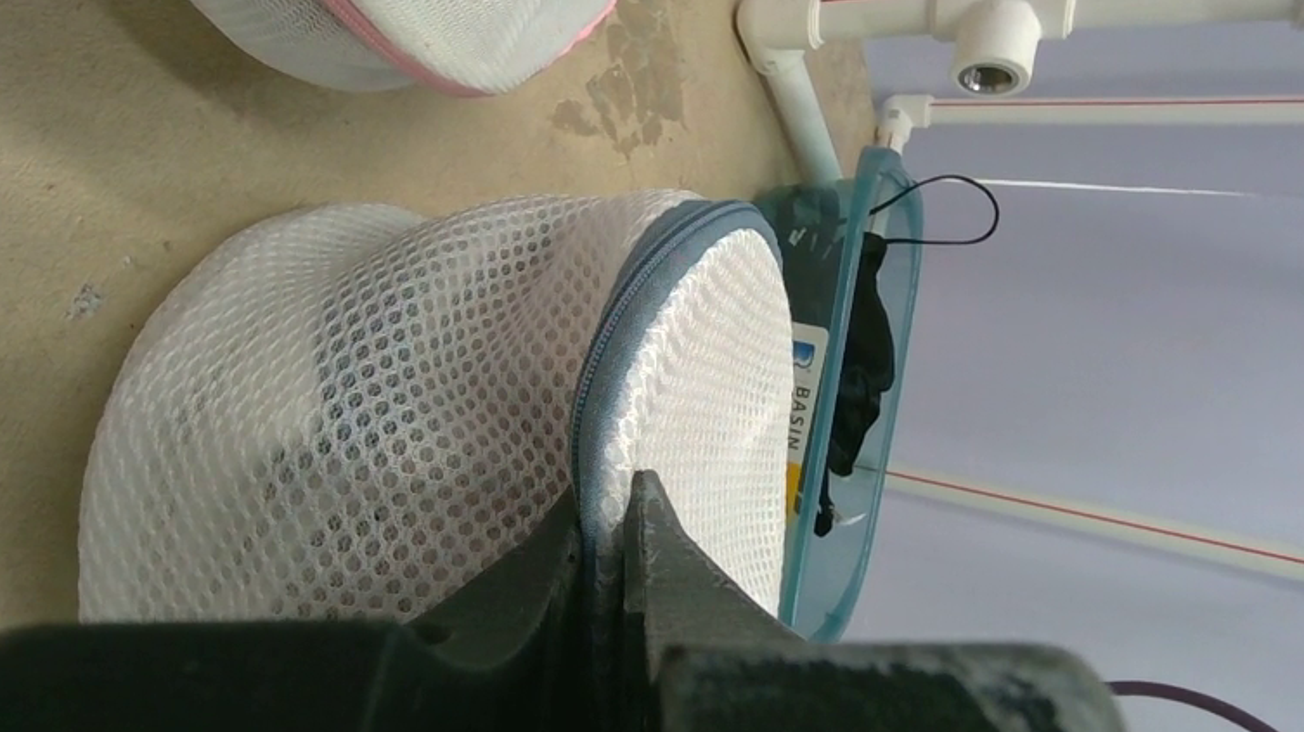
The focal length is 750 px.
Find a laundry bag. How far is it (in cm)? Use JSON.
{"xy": [409, 378], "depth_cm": 14.1}
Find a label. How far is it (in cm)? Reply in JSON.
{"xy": [811, 336], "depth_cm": 44.8}
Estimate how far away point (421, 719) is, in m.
0.044
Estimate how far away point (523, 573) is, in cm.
9.5
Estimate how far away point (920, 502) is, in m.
0.770
